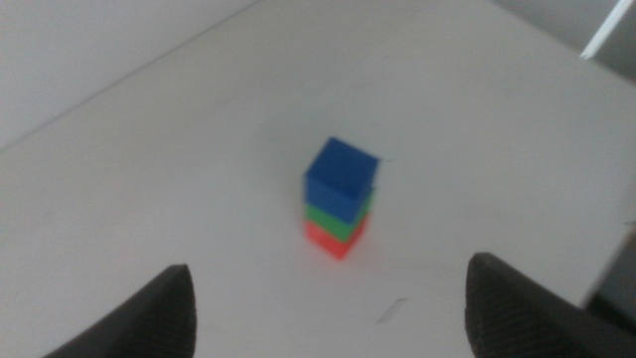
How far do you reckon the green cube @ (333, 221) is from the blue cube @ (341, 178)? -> 5.7 cm
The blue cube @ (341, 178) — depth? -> 39.5 cm
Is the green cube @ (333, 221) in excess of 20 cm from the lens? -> Yes
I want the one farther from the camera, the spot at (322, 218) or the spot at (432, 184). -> The spot at (432, 184)
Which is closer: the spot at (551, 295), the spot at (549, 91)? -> The spot at (551, 295)
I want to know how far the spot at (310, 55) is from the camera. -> 68.5 cm
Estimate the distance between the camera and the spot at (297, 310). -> 48.2 cm
